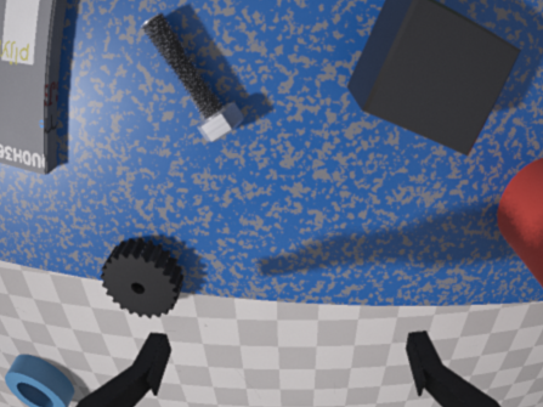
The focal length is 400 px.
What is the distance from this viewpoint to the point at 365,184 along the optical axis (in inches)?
6.52

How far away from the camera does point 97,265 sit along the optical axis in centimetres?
19.5

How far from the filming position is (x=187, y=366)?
0.23 meters

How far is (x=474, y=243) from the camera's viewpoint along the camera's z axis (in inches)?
7.01

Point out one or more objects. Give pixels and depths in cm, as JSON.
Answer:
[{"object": "bolt", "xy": [204, 100], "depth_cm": 14.1}, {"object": "block", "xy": [431, 71], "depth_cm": 10.4}, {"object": "gear", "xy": [146, 271], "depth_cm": 17.7}]

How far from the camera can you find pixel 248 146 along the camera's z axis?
0.16 m

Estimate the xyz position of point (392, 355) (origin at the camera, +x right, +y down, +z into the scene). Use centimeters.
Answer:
(7.1, 9.2, 21.8)

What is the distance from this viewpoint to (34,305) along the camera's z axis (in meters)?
0.22

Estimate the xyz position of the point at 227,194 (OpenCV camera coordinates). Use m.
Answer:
(-0.019, -0.004, 0.172)

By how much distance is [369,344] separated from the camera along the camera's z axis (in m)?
0.21

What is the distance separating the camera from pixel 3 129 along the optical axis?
0.15 metres
